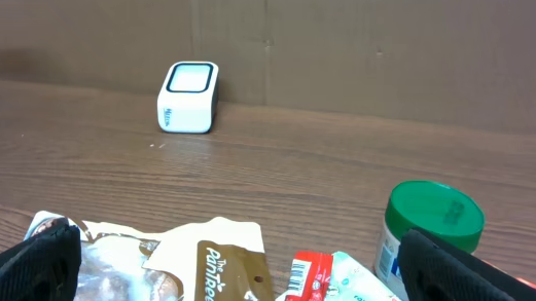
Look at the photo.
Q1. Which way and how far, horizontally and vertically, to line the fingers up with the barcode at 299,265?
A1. Right 0.048 m and down 0.150 m.

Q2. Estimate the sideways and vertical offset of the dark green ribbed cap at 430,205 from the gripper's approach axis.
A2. Right 0.145 m and down 0.095 m.

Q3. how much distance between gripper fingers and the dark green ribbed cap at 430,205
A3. 0.220 m.

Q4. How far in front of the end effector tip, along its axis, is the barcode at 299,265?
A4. 0.127 m.

